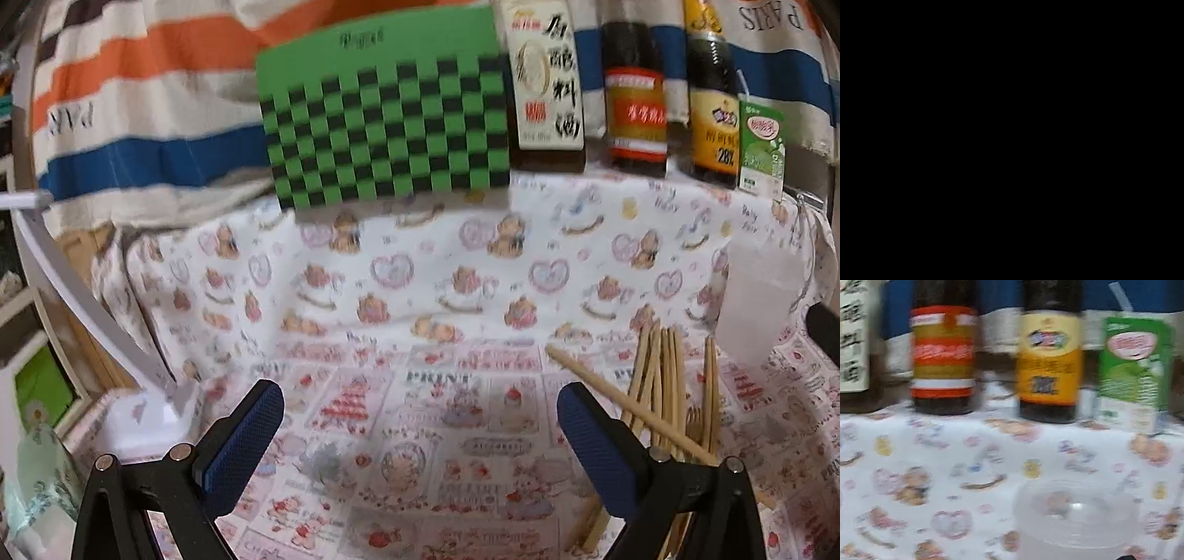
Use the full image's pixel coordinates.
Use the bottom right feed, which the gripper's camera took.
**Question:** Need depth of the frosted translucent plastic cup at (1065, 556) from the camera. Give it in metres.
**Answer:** 0.184 m.

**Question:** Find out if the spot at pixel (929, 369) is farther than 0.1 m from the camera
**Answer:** Yep.

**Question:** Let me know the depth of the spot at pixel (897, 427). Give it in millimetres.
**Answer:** 257 mm.

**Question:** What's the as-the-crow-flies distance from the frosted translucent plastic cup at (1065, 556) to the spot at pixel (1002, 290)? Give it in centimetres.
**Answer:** 24.8 cm.

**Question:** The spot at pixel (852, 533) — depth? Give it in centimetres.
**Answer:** 27.1 cm.

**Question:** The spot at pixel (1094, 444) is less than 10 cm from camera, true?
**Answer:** Nope.

